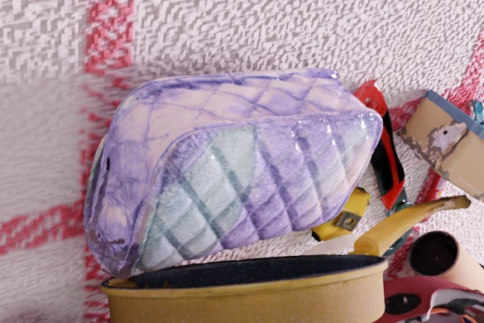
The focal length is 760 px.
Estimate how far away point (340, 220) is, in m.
0.688
